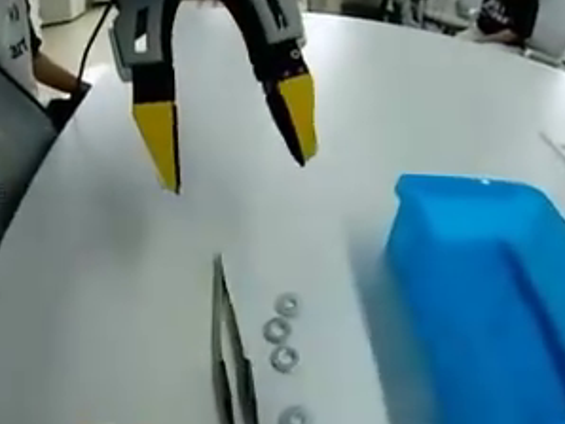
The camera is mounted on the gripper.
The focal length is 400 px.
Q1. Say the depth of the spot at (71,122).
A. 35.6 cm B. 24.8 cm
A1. A. 35.6 cm

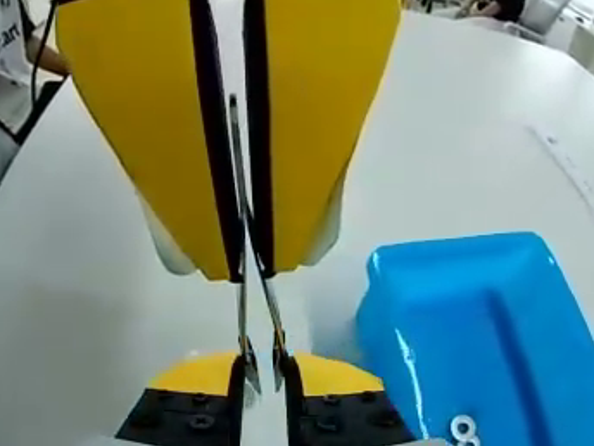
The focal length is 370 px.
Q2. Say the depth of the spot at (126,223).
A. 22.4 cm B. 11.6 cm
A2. A. 22.4 cm

